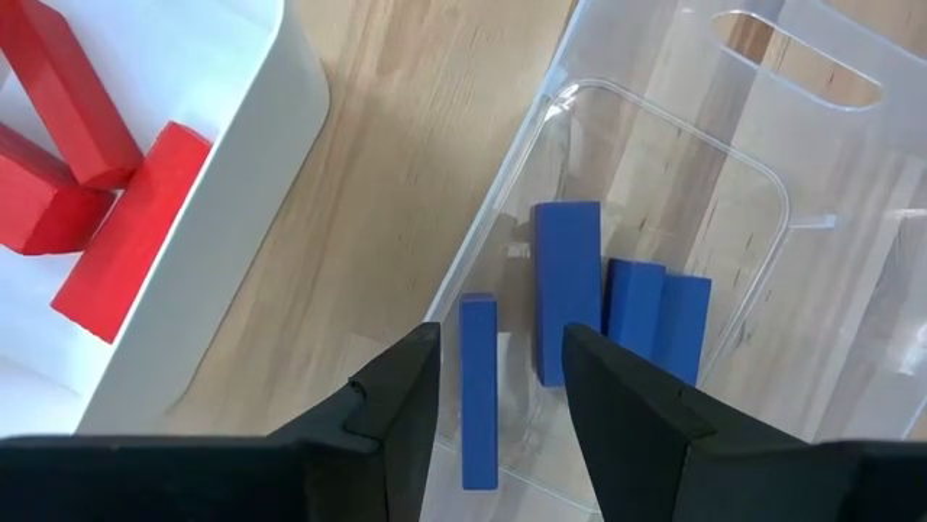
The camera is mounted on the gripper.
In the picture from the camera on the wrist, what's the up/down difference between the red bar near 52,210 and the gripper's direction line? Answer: 14 mm up
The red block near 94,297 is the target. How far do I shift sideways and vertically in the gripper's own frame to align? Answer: 161 mm left; 21 mm down
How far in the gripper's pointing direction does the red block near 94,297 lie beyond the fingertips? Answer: roughly 75 mm
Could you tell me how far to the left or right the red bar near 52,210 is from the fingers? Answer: 169 mm left
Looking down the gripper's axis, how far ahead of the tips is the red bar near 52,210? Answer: roughly 77 mm
